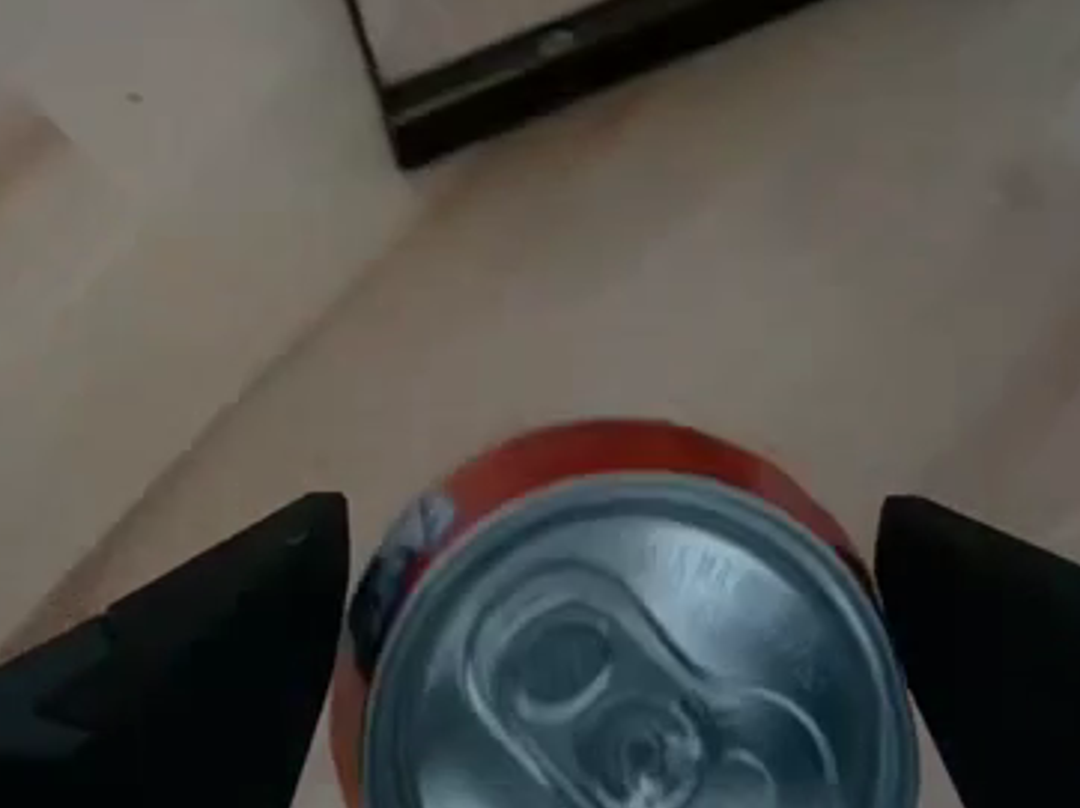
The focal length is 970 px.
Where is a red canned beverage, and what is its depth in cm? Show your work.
Location: (628, 728)
Edge pixels: (344, 661), (893, 661)
Size in the image = 893 - 344 = 549 px
Real size ~ 5.6 cm
Distance from the camera = focal length * real size / size in the image = 970 * 5.6 / 549 = 9.9 cm
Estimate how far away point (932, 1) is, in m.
0.229
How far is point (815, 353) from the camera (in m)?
0.220
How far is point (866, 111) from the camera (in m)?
0.226
